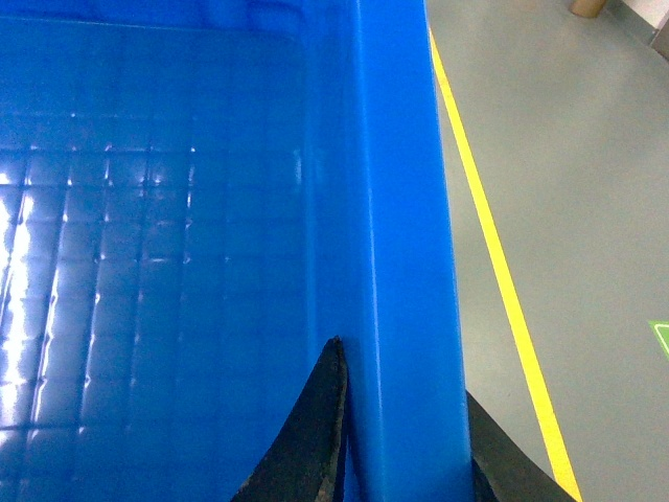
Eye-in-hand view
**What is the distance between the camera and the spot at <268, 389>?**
20.8 cm

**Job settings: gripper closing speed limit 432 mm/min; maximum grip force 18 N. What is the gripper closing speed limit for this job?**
The gripper closing speed limit is 432 mm/min.

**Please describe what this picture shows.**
A large blue object with a grid of faint lines on its surface fills the left and centre of the view, with dark gripper fingers at the bottom edge and a grey floor bearing a yellow line to the right.

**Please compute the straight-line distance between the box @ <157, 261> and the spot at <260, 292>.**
5.7 cm

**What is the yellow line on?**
The yellow line is on the grey floor.

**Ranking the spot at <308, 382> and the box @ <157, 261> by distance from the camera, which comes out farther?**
the box @ <157, 261>

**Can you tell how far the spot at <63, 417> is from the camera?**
19.7 cm

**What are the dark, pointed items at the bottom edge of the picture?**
Gripper fingers

